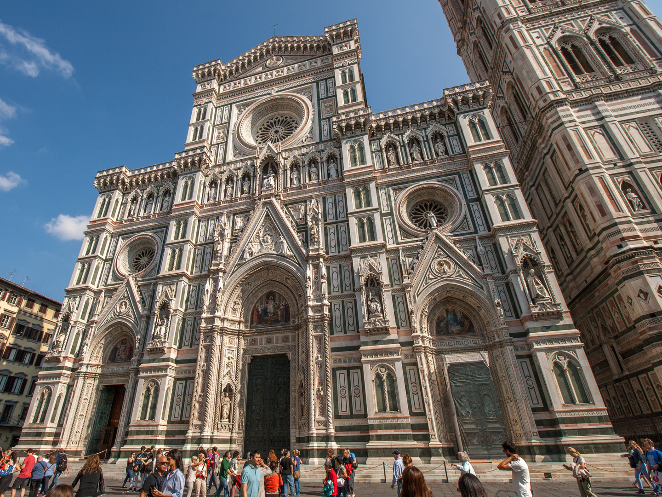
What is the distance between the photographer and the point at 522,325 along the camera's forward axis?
1458 centimetres

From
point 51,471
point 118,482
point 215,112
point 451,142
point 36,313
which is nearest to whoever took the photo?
point 51,471

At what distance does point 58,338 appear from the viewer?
19323 mm

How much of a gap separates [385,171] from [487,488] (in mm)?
14013

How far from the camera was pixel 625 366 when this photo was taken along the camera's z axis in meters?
14.6

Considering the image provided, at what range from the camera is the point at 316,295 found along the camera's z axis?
672 inches

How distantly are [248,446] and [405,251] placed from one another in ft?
35.2

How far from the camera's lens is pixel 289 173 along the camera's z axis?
70.9 feet

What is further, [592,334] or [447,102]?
[447,102]

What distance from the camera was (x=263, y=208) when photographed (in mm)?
20329

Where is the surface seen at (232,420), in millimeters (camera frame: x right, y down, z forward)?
(-4192, 7307, 16142)

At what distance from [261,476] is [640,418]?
1489 centimetres

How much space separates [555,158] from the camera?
61.7ft

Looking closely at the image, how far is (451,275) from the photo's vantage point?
16.1m

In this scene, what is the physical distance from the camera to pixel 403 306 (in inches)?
630

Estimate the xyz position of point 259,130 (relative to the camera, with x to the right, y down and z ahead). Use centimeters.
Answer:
(-476, -777, 2512)

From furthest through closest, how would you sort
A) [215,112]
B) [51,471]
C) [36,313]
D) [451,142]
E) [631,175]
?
1. [36,313]
2. [215,112]
3. [451,142]
4. [631,175]
5. [51,471]

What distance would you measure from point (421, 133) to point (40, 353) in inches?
1329

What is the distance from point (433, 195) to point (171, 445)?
1629 centimetres

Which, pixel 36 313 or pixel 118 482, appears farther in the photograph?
pixel 36 313

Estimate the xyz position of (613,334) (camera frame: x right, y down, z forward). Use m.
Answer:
(11.19, 3.41, 15.10)

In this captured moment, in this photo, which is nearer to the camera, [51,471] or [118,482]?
[51,471]

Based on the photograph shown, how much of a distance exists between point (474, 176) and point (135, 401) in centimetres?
1860
